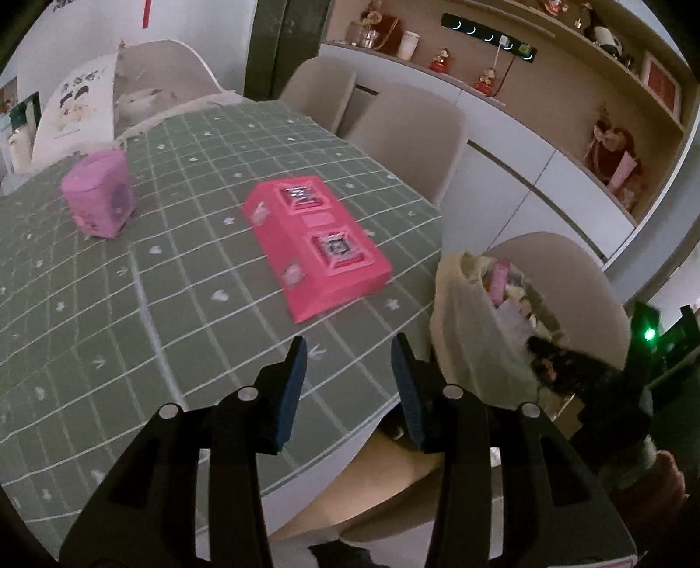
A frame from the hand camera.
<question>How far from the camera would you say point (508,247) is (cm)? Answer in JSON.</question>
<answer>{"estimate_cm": 38.5}</answer>
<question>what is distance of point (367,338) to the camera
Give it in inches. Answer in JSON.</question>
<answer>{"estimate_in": 10.0}</answer>
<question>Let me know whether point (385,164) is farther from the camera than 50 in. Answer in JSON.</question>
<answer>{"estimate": false}</answer>
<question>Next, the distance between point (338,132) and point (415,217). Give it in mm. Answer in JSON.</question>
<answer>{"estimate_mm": 801}</answer>
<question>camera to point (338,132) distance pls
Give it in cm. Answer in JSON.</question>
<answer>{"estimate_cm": 99.4}</answer>
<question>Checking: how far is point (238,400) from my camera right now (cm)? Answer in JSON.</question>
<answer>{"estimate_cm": 7.3}</answer>
